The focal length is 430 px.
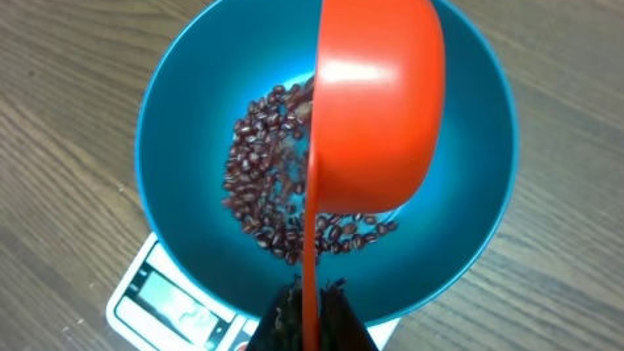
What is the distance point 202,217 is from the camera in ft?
0.718

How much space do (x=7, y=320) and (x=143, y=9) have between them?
24.0 cm

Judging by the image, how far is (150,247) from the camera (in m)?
0.267

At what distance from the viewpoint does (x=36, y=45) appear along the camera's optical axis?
0.335 meters

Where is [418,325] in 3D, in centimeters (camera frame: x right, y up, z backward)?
(6.4, -9.0, -26.0)

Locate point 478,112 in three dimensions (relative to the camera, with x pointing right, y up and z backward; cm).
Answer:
(7.9, 3.0, -19.9)

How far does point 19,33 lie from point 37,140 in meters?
0.097

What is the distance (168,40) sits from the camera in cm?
32.3

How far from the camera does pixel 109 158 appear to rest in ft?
1.006

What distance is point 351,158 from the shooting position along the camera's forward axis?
0.094 metres

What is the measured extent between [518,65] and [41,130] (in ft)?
1.141

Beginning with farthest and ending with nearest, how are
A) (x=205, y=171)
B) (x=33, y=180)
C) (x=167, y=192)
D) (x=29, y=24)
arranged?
(x=29, y=24), (x=33, y=180), (x=205, y=171), (x=167, y=192)

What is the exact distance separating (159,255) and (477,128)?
0.649ft

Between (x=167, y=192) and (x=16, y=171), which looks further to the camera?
(x=16, y=171)

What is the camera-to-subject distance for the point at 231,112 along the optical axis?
0.250 m

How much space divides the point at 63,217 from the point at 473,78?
280 millimetres

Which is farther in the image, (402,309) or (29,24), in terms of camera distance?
(29,24)

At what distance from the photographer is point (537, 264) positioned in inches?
10.21

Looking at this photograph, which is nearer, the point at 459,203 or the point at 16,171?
the point at 459,203

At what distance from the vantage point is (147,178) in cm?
19.3

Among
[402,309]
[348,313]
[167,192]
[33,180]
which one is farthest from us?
[33,180]

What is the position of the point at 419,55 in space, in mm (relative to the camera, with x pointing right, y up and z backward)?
(24, 27, -93)

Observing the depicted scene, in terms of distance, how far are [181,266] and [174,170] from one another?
5.3 centimetres
